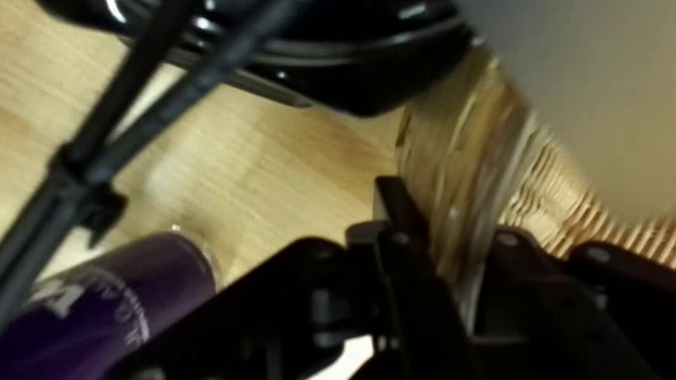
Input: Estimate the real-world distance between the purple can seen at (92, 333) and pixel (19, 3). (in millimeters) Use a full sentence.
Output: The 3D distance between the purple can seen at (92, 333) and pixel (19, 3) comes to 158 millimeters.
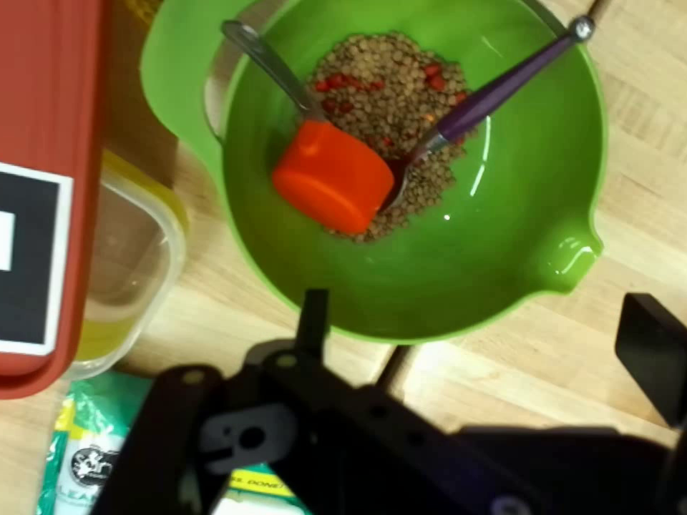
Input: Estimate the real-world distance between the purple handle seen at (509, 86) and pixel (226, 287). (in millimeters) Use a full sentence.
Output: The 3D distance between the purple handle seen at (509, 86) and pixel (226, 287) comes to 216 millimeters.
